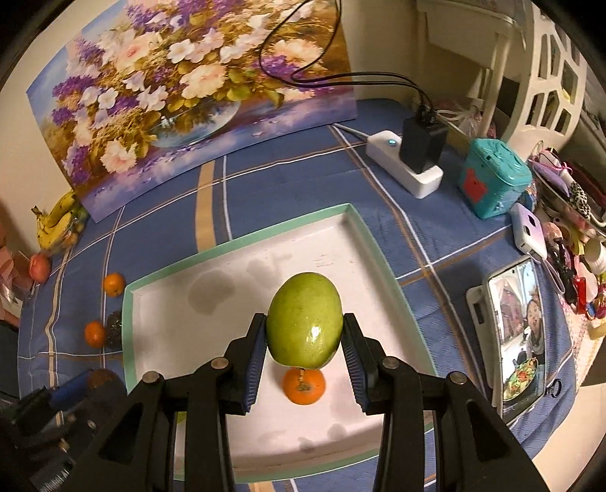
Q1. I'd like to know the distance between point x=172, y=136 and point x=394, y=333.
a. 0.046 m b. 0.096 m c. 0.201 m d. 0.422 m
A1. d.

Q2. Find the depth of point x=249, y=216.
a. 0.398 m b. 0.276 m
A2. b.

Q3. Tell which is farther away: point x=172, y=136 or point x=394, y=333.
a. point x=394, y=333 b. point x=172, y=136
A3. b.

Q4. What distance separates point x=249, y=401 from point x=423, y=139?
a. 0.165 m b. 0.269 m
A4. b.

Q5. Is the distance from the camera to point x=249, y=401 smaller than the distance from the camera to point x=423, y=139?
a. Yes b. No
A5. a.

